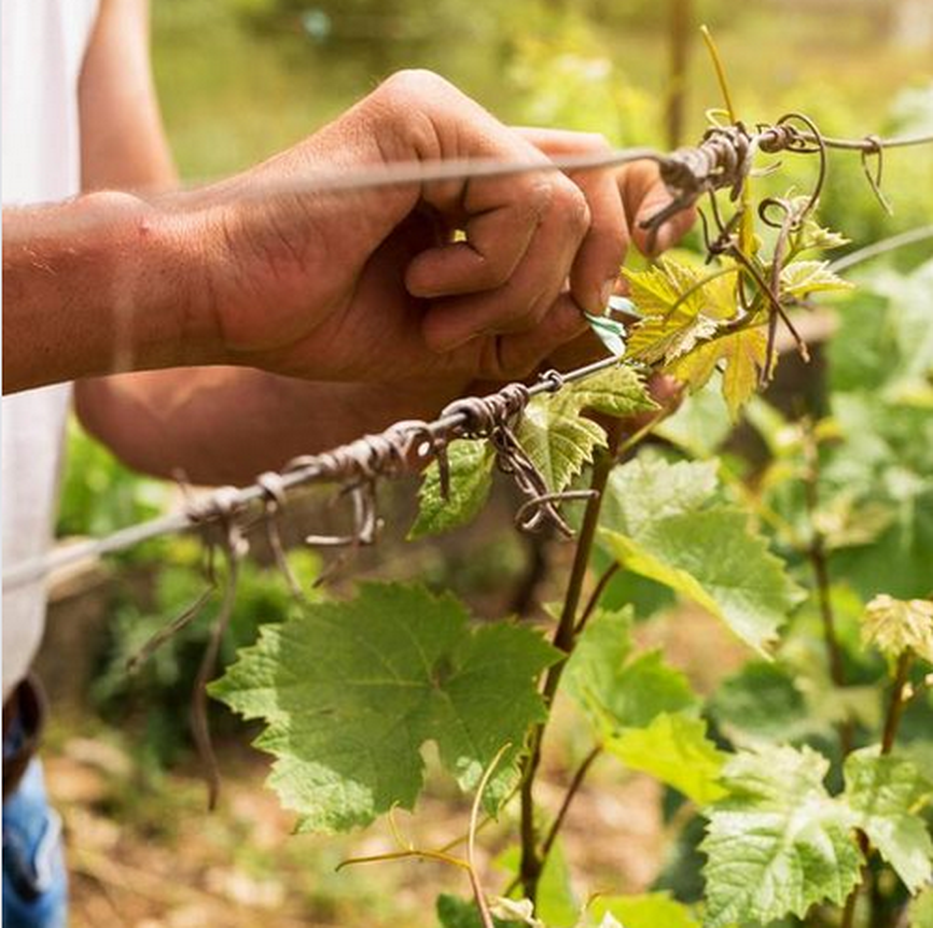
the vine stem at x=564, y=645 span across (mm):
7
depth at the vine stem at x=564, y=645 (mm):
875
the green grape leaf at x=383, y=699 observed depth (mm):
842
